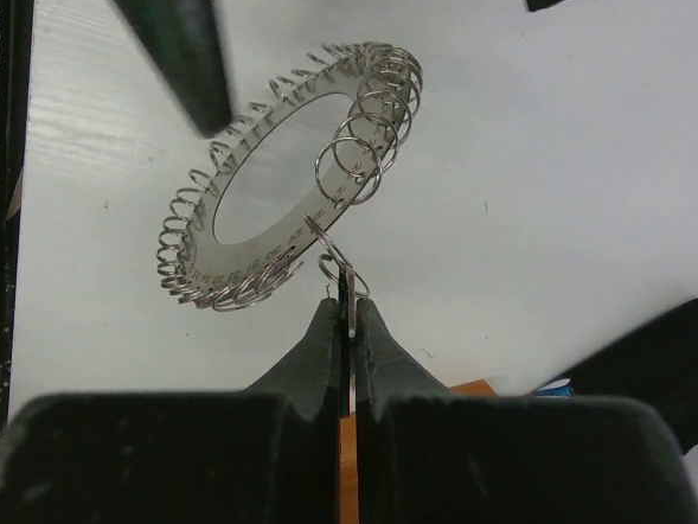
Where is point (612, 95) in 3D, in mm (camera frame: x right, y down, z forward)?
(203, -129, 349)

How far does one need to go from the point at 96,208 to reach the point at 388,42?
20.7 centimetres

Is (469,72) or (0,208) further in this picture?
(469,72)

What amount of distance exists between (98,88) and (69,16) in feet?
0.119

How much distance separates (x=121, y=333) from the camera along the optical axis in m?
0.320

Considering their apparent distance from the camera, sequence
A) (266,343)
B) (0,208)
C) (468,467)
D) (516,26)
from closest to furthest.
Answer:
(468,467)
(0,208)
(516,26)
(266,343)

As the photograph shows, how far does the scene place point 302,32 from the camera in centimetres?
27.3

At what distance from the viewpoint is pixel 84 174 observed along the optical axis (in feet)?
0.893

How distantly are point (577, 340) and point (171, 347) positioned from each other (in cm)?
37.4

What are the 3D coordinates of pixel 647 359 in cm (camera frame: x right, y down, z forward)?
(29.9, 9.8, 45.5)

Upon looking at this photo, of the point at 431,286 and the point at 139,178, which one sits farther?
the point at 431,286

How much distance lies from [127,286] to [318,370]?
26.0cm

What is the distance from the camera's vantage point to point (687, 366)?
473mm

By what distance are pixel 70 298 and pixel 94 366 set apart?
5.5cm

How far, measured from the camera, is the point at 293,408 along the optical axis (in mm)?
38

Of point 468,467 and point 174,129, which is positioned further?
point 174,129

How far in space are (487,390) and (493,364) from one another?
2.6 centimetres

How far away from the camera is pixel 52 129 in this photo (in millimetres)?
258

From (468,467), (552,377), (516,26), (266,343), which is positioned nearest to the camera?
(468,467)

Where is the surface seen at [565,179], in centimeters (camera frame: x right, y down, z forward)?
(17.6, -6.7, 36.9)

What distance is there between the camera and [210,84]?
0.228 feet

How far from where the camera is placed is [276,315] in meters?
0.348

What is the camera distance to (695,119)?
38.1 centimetres
